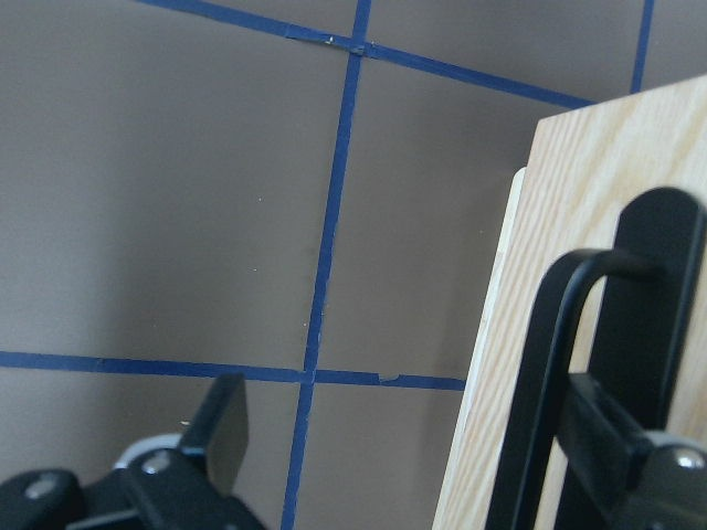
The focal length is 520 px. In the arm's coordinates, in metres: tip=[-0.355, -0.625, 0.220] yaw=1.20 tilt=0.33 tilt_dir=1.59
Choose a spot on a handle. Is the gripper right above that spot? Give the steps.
Handle: pixel (552, 387)
Spot straight below the gripper: (294, 294)
Gap right in the picture ≈ 0.032 m
Gap up in the picture ≈ 0.007 m, ignoring height (the point only appears below the landing spot because of the viewpoint)
Picture right, in the arm's axes = (cos(yaw), sin(yaw)) = (cos(1.20), sin(1.20)) = (0.362, 0.932)
Picture up, in the arm's axes = (-sin(yaw), cos(yaw)) = (-0.932, 0.362)
Move = gap right × picture right + gap up × picture up = 0.032 × (0.362, 0.932) + 0.007 × (-0.932, 0.362) = (0.005, 0.032) m
New position = tip + move = (-0.355, -0.625) + (0.005, 0.032) = (-0.350, -0.593) m
Length of the move = √(0.005² + 0.032²) = 0.032 m
Lined up (within 0.02 m)? 0.032 ≥ 0.02, so no
